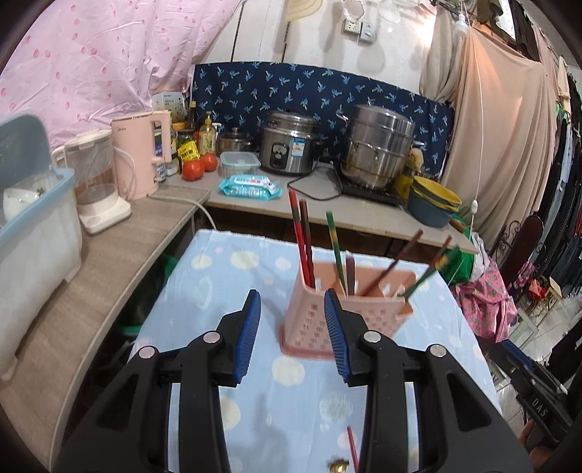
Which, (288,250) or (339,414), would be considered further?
(288,250)

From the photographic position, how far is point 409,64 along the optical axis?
880 millimetres

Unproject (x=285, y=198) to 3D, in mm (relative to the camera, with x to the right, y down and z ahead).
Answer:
(-20, -123, 736)

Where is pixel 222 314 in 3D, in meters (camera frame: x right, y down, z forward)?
(-0.115, 0.132, 0.345)

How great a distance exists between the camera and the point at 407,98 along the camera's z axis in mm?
902

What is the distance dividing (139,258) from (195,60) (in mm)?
1114

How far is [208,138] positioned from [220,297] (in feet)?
2.693

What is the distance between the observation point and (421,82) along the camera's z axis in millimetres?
919

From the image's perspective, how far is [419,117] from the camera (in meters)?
0.941

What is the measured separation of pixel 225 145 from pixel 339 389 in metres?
1.043

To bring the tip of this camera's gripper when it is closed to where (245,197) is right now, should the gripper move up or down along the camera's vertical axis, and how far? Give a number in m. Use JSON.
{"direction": "up", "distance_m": 0.157}

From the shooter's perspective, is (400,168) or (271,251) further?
(400,168)

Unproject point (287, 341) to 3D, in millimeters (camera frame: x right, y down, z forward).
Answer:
(-6, 153, 302)

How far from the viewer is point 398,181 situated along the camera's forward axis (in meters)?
0.976

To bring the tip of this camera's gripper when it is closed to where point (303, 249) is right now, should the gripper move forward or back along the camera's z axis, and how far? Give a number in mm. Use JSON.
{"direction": "forward", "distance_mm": 143}

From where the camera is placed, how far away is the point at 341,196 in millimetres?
846

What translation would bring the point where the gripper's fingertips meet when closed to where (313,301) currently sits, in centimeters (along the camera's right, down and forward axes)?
(2.6, 3.9, 11.6)

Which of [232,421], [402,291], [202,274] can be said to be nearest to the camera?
[232,421]

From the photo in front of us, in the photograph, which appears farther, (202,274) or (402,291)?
(202,274)

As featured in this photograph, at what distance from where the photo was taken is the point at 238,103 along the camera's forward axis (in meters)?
1.011

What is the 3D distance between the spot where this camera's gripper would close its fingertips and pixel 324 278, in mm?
180

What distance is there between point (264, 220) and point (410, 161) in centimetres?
70.9

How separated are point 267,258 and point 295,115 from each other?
621 millimetres

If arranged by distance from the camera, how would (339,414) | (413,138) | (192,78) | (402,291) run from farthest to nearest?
(192,78) > (413,138) > (402,291) > (339,414)

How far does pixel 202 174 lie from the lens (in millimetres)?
771

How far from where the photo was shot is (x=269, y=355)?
0.304 meters

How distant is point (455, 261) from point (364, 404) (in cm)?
89.6
